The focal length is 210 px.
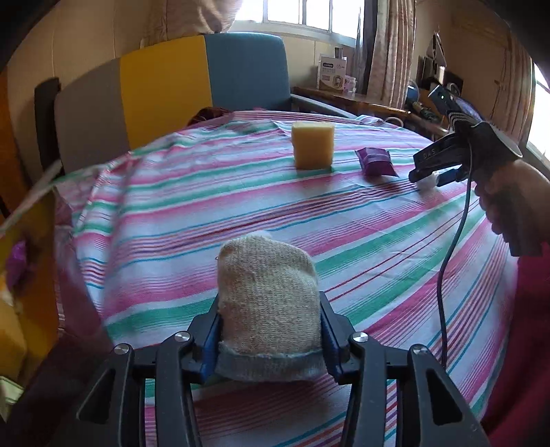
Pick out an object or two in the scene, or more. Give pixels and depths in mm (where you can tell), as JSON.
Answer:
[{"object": "red cushion", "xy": [522, 344]}, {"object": "yellow sponge", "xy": [312, 144], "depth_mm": 244}, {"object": "purple packet", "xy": [376, 161], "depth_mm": 251}, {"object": "striped tablecloth", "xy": [206, 213], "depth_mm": 197}]

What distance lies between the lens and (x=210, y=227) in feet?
0.602

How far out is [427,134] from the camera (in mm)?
1223

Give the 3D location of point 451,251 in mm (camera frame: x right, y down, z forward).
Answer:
(189, 12, 159)

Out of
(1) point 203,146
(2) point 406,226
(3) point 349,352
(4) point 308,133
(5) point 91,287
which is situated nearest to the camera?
(3) point 349,352

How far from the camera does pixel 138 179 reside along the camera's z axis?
0.786 ft

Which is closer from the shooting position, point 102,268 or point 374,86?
point 102,268

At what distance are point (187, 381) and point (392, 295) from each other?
144 millimetres

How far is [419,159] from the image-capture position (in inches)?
7.97

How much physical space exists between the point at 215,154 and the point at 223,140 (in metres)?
0.062

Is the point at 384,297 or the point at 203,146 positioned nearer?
the point at 384,297

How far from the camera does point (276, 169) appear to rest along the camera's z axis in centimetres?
26.8

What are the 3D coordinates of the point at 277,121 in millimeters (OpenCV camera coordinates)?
(14, -251, 398)

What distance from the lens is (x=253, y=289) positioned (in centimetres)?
9.2

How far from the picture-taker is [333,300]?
136 millimetres

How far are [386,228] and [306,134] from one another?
0.144m

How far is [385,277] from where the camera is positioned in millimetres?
148

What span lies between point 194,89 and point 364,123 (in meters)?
0.662
